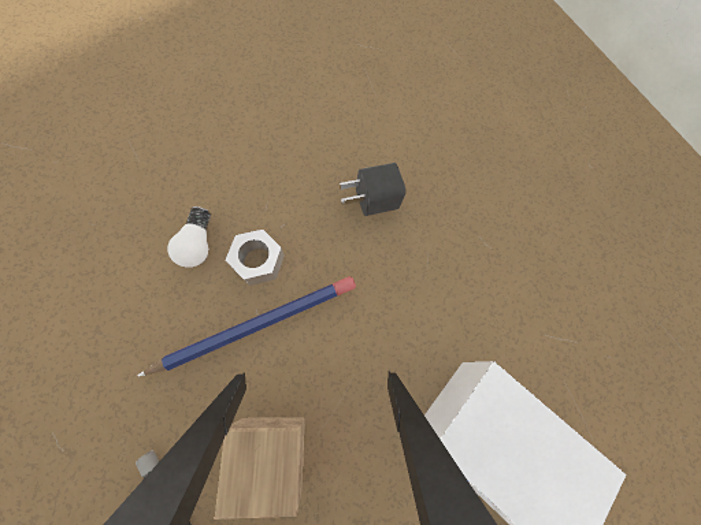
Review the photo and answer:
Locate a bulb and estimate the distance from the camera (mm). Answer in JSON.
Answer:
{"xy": [190, 239], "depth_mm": 202}

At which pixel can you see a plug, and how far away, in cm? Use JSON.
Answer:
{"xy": [377, 189], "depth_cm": 21.6}

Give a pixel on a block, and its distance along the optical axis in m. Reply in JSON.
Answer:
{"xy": [262, 469], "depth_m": 0.152}

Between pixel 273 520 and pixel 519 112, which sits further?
pixel 519 112

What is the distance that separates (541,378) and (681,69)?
39.4 centimetres

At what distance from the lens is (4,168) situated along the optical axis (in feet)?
0.767

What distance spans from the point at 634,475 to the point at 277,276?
10.41 inches

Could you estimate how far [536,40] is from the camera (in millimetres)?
323

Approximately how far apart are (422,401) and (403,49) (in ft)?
1.032

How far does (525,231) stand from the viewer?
0.816 ft

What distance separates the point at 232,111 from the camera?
26.6cm

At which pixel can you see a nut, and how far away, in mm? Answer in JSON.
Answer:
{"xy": [249, 245], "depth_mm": 218}

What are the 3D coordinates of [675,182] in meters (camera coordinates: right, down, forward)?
(0.287, -0.071, 0.276)

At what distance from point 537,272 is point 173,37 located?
0.378 meters

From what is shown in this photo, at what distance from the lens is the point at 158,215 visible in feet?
0.756

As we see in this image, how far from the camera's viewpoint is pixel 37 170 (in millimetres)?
235

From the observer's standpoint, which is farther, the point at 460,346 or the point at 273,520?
the point at 460,346

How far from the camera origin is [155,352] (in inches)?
7.89

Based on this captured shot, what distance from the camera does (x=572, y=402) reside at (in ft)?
0.686

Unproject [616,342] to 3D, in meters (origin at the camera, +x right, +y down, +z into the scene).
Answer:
(0.192, 0.058, 0.225)

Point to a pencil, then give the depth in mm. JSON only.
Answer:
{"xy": [251, 326], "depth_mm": 201}

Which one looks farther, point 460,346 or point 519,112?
point 519,112
